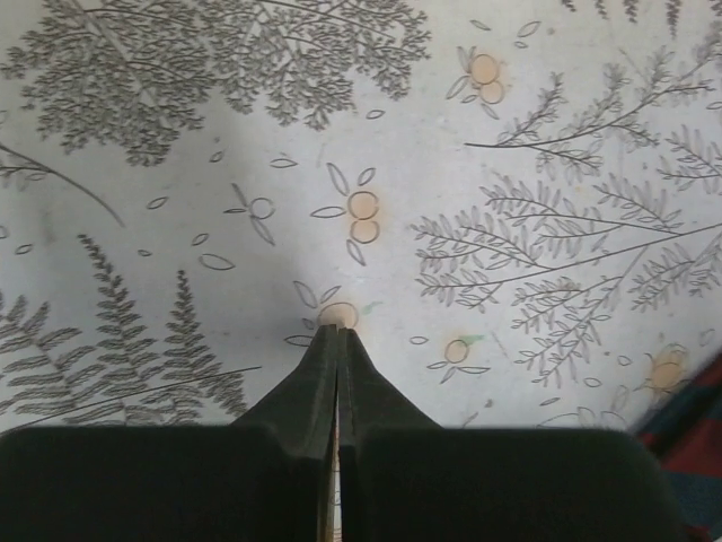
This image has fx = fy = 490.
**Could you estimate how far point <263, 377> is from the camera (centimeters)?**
15 cm.

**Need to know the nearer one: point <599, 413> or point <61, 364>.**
Point <61, 364>.

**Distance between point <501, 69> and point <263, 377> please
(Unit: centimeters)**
13 cm.

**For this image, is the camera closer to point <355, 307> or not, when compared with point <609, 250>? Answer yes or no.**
Yes.

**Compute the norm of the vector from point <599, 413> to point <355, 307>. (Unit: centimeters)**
10 cm.

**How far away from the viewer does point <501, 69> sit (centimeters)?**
16 cm.

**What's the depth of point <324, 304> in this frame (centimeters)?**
15 cm.

